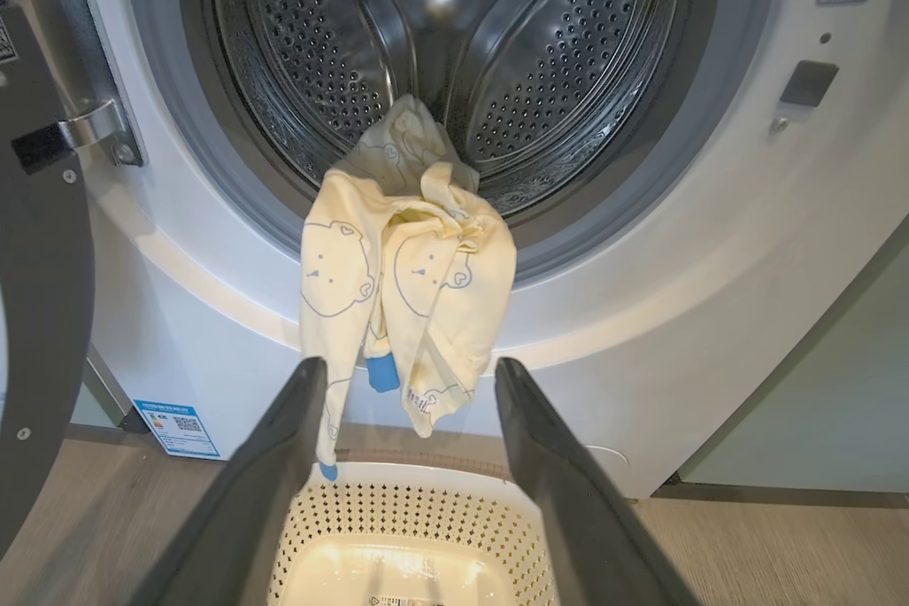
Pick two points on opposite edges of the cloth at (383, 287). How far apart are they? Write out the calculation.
Physical size ≈ 15.2 cm
Endpoints: (301, 286), (510, 289)
Size in the image = √((510 − 301)² + (289 − 286)²) = 209 px
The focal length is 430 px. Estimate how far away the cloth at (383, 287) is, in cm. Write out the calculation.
Distance from the camera = focal length × physical size ÷ size in the image = 430 × 15.2 ÷ 209 = 31.3 cm
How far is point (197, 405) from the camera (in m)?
0.46
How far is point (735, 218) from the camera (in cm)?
27.3
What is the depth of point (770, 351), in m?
0.33
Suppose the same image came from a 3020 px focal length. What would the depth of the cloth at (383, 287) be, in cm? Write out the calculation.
Distance from the camera = focal length × physical size ÷ size in the image = 3020 × 15.2 ÷ 209 = 219.6 cm
